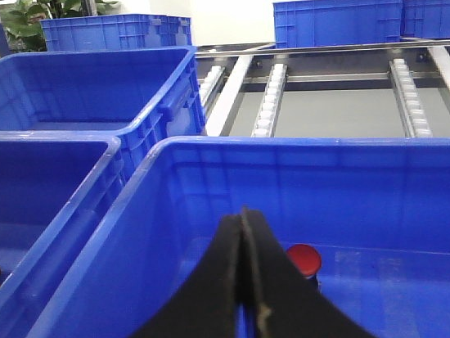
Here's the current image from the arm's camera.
[request] Which horizontal direction must the blue box at (318, 155) itself travel to be centred in the picture?
[reply] left
[request] so is the red button within 630 mm of the fingertips in a straight line or what?
[reply] yes
[request] Moving the red button toward the blue box at (318, 155): up or down, as seen in the picture?
[reply] up
